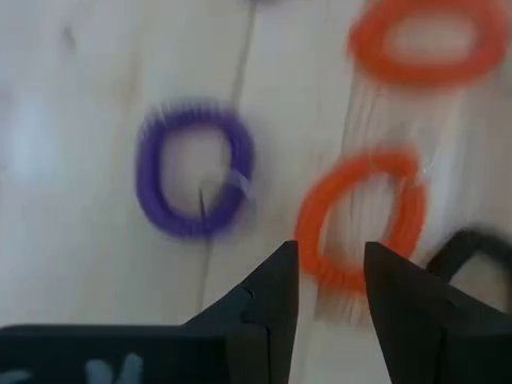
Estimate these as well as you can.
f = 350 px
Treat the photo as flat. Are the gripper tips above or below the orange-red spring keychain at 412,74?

below

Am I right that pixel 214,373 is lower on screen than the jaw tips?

yes

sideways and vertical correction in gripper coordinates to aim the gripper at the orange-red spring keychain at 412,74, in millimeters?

33 millimeters to the right; 52 millimeters up

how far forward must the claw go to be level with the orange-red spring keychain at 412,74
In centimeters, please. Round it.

5 centimeters

